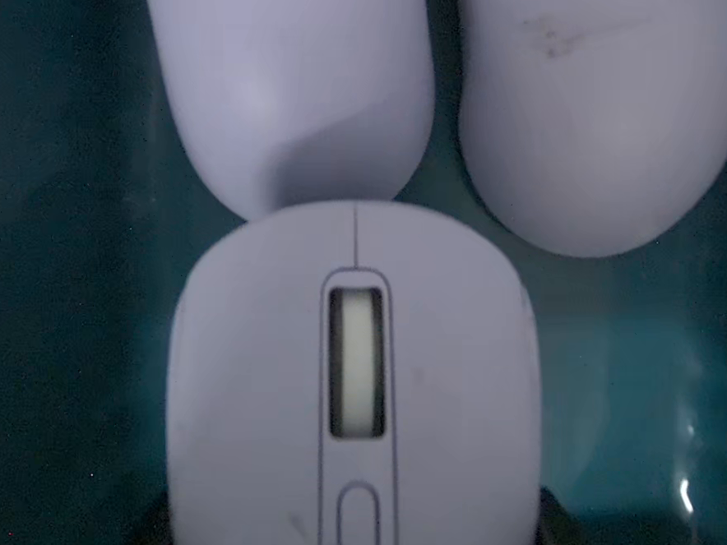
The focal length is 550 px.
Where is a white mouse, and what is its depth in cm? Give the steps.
Location: (353, 414)
Endpoints: (167, 461), (539, 461)
Span in pixels = 539 - 167 = 372 px
Actual span: about 5.0 cm
Distance from the camera = focal length * actual span / span in pixels = 550 * 5.0 / 372 = 7.4 cm
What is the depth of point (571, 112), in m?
0.102
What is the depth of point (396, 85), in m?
0.103
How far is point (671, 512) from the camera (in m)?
0.138
